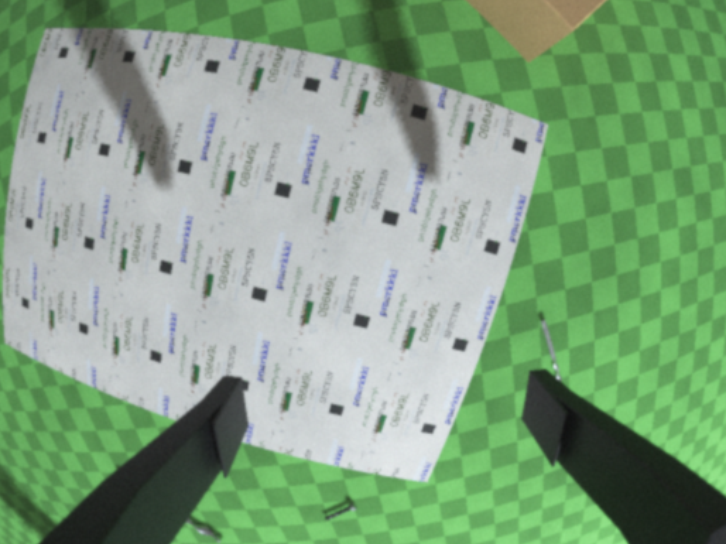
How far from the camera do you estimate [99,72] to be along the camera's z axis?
169 millimetres

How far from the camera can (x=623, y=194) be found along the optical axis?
0.608ft

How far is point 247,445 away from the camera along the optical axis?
0.212 m

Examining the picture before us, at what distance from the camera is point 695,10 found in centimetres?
16.0

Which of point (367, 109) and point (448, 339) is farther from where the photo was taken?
point (448, 339)

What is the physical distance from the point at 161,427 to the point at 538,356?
0.222 metres

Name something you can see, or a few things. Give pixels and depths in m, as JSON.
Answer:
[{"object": "bolt", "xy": [341, 512], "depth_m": 0.218}]

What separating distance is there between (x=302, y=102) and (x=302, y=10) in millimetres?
49

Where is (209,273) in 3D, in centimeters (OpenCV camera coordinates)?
(-7.6, 0.1, 19.2)

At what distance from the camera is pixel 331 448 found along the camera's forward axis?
0.695ft

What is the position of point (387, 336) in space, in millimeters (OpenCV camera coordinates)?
(12, 32, 199)

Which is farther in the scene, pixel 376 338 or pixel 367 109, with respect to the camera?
pixel 376 338

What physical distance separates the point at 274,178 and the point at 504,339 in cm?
14.1

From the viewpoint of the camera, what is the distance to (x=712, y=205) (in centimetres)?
18.6

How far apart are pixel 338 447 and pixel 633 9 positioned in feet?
1.010

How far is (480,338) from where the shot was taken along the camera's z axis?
20.0 centimetres

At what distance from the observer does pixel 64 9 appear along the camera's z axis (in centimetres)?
15.9
